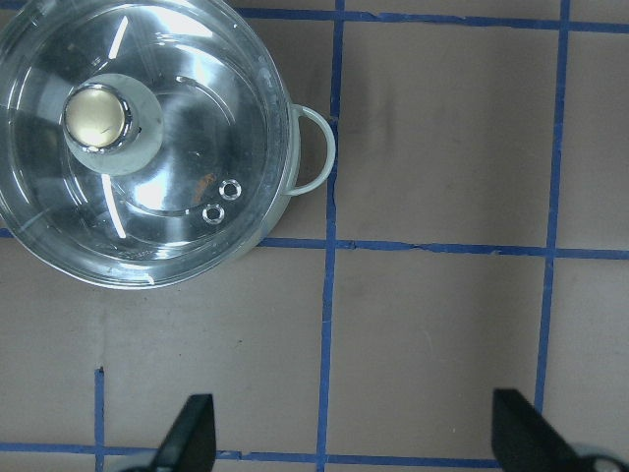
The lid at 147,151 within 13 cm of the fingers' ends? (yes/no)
no
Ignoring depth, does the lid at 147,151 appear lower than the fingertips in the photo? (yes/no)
no
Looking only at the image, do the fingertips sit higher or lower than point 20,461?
higher
